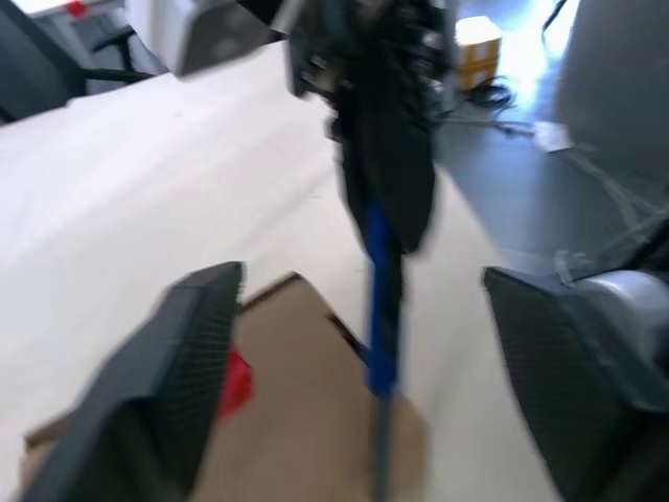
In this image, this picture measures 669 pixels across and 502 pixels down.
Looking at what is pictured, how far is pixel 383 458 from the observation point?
14.3 centimetres

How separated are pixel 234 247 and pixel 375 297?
8.16 inches

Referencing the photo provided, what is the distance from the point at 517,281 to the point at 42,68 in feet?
3.980

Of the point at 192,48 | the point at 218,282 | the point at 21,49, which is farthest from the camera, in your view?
the point at 21,49

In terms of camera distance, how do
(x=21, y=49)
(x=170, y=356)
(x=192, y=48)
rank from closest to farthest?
(x=170, y=356) < (x=192, y=48) < (x=21, y=49)

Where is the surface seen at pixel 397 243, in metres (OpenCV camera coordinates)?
(0.022, -0.003, 0.141)

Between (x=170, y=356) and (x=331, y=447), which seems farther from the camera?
(x=331, y=447)

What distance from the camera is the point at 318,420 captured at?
0.156 meters

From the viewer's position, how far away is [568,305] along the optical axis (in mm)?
70

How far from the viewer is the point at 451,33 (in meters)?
0.154

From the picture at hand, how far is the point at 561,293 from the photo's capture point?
7.3 cm

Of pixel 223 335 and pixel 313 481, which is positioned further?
pixel 313 481

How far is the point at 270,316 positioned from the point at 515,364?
13.0cm

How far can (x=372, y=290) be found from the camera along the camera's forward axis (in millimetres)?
142

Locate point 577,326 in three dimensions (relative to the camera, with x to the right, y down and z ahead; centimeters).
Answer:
(3.9, 1.2, 6.6)

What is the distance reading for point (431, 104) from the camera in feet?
0.460

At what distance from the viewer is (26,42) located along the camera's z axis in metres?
0.943

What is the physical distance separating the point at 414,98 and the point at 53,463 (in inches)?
5.15

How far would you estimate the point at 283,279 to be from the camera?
0.692 feet

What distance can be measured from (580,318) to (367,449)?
103 millimetres

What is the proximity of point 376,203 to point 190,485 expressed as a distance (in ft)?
0.325

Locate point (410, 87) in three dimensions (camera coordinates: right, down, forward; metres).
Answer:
(0.026, -0.055, 0.136)

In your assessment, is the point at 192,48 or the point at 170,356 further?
the point at 192,48
